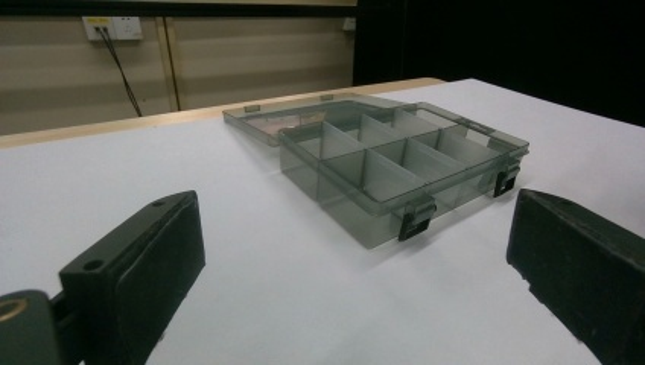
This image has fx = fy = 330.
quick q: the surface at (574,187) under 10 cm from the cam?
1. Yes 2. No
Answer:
2
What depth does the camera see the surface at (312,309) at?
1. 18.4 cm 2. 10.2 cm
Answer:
1
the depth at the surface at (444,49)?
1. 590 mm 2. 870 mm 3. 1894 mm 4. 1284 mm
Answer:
4
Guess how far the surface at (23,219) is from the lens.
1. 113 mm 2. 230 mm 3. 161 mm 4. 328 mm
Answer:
2
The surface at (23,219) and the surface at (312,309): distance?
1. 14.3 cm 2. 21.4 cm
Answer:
2
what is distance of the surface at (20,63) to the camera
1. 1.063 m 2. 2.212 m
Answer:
1
